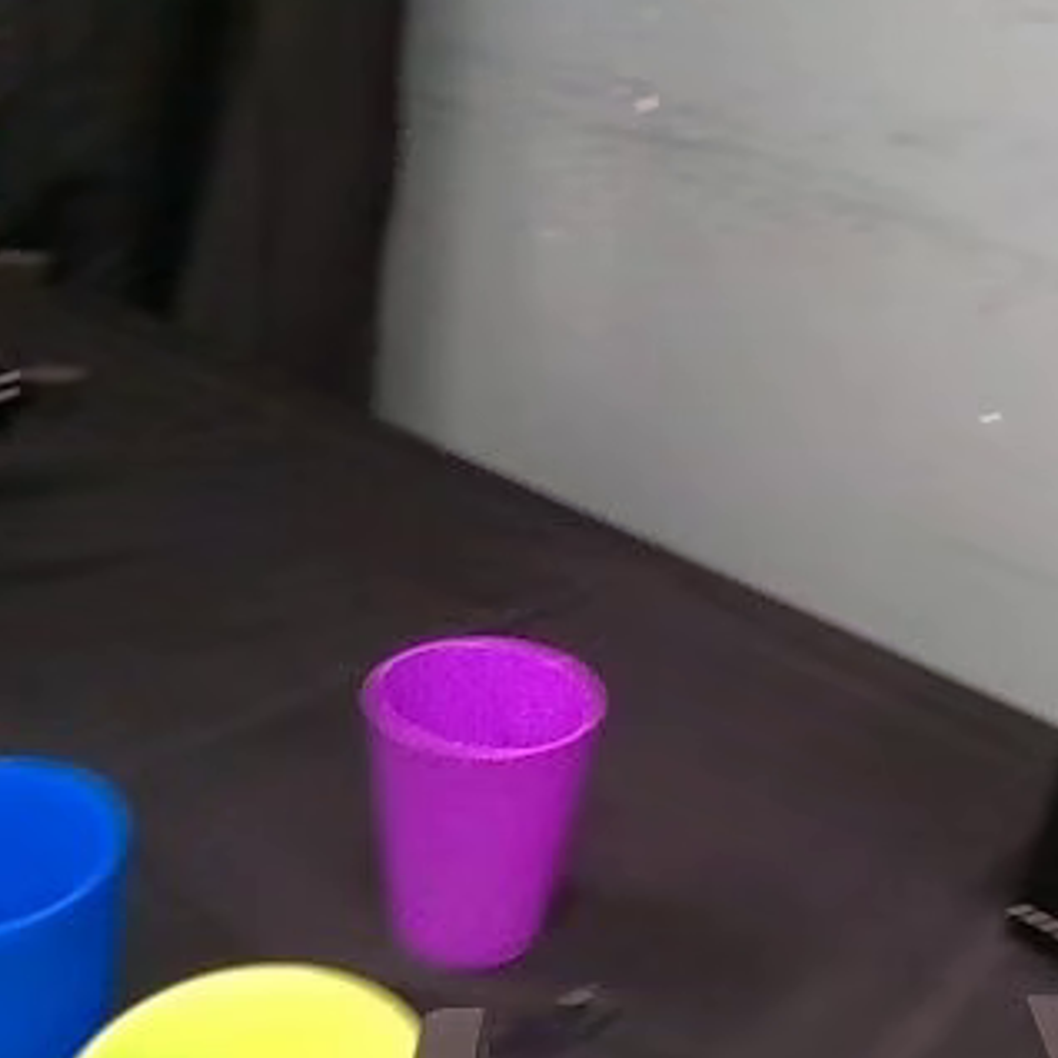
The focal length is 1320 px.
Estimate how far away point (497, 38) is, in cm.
101.2
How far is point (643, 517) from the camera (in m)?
1.04
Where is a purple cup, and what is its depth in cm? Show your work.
Position in the image: (464, 706)
Opposite edges: (482, 637), (482, 966)
Size in the image = 966 − 637 = 329 px
True size ≈ 9.6 cm
Distance = focal length × true size ÷ size in the image = 1320 × 9.6 ÷ 329 = 38.5 cm
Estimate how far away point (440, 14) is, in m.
1.04
